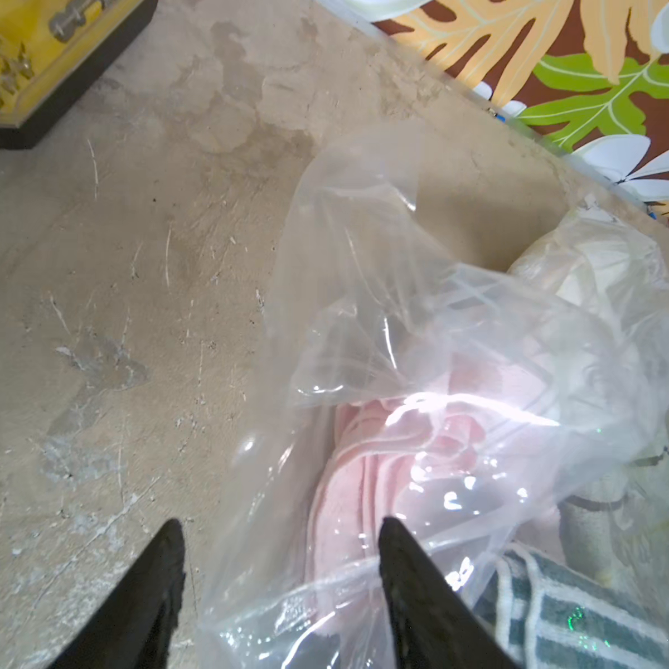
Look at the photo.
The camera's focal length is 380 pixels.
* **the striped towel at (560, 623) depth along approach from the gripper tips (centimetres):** 3.3
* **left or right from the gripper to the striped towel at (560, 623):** right
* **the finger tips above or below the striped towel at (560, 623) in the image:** above
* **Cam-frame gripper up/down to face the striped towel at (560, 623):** down
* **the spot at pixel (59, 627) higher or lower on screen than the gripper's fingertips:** lower
